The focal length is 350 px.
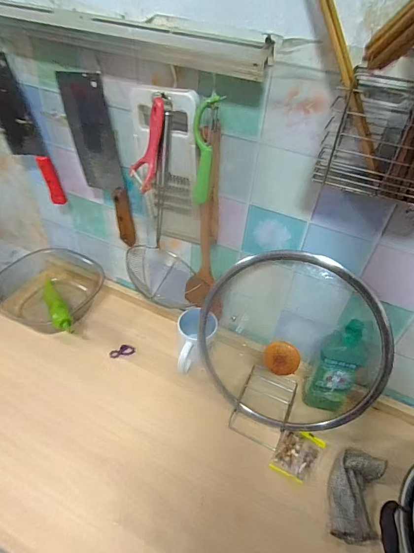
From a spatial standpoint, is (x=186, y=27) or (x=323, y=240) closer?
(x=186, y=27)

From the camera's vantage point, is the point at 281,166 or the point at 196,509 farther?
the point at 196,509

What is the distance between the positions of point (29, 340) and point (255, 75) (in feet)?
2.144

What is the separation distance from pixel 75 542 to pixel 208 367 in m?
0.331

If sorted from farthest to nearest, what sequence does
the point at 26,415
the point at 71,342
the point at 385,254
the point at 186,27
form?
1. the point at 71,342
2. the point at 26,415
3. the point at 385,254
4. the point at 186,27

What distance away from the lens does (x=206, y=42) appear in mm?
425

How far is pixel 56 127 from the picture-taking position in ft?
2.127

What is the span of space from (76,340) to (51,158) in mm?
374

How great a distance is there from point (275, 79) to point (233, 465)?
0.598m

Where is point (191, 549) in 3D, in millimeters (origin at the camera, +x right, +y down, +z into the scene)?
(-22, 403, 517)

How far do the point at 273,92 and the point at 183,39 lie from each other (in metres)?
0.129

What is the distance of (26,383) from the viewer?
678 mm

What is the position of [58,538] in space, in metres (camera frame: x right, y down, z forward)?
(-0.219, 0.387, 0.517)

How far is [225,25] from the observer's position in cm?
42.8

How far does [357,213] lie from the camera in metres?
0.492

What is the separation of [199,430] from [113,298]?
14.60 inches

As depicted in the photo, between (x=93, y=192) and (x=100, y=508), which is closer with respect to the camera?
(x=100, y=508)

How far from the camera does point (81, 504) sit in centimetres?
55.0

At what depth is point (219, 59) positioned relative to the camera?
427 mm

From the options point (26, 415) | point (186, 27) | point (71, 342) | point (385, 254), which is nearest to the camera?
point (186, 27)

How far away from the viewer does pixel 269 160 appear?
0.499 m

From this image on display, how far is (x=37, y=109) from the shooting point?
2.081 feet

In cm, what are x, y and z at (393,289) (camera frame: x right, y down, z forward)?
(28.3, 2.0, 53.2)
